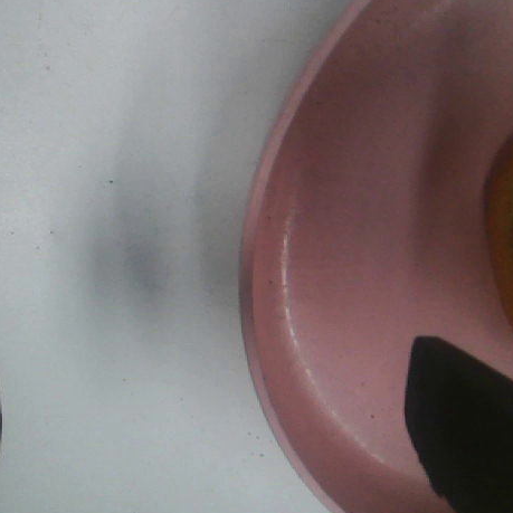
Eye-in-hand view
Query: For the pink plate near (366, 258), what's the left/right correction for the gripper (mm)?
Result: 55 mm to the right
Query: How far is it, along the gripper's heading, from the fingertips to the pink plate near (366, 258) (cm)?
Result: 6.0 cm
